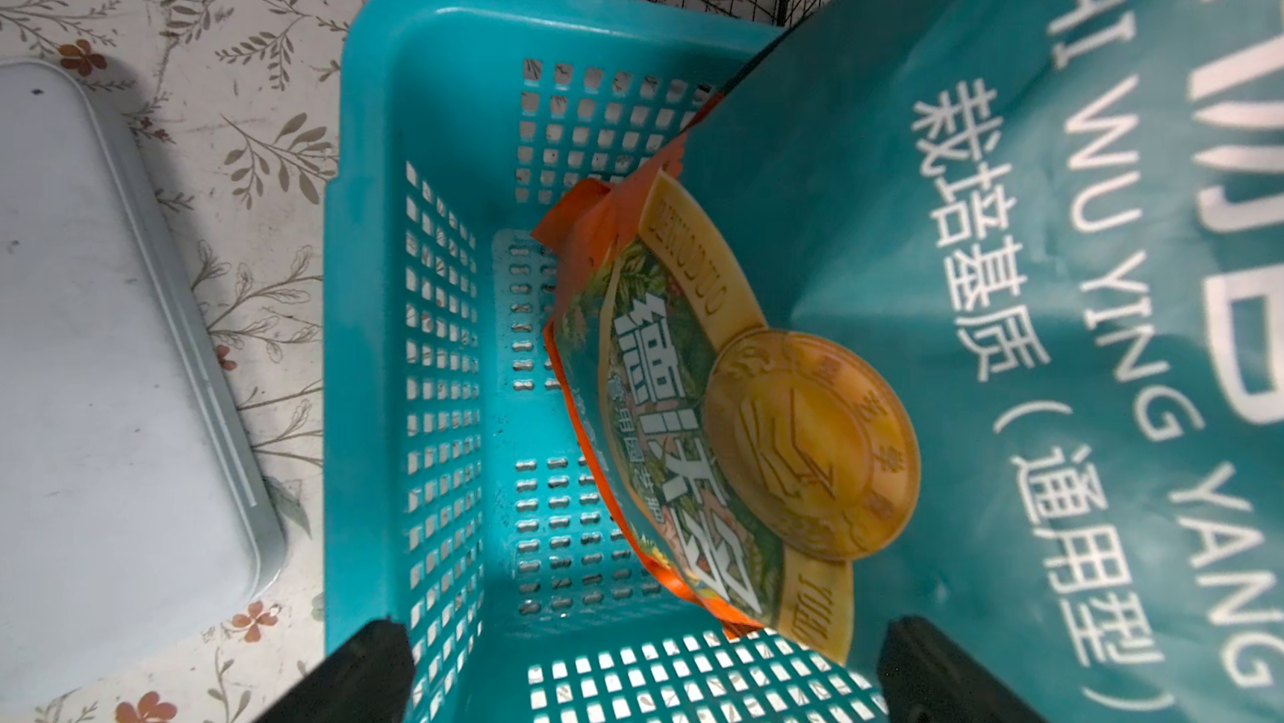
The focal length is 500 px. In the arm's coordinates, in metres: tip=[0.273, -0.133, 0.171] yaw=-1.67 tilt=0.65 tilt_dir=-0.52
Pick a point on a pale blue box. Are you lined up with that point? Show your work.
Pale blue box: pixel (62, 378)
Where the gripper would land, going straight down: (540, 506)
Gap right in the image ≈ -0.169 m
Gap up in the image ≈ 0.053 m
Image right, in the arm's axes = (cos(yaw), sin(yaw)) = (cos(-1.67), sin(-1.67)) = (-0.099, -0.995)
Image up, in the arm's axes = (-sin(yaw), cos(yaw)) = (0.995, -0.099)
Move = gap right × image right + gap up × image up = -0.169 × (-0.099, -0.995) + 0.053 × (0.995, -0.099) = (0.069, 0.163) m
Goal = tip + move = (0.273, -0.133) + (0.069, 0.163) = (0.342, 0.030) m
Length of the move = √(0.069² + 0.163²) = 0.177 m
Lined up (within 0.02 m)? 0.177 ≥ 0.02, so no
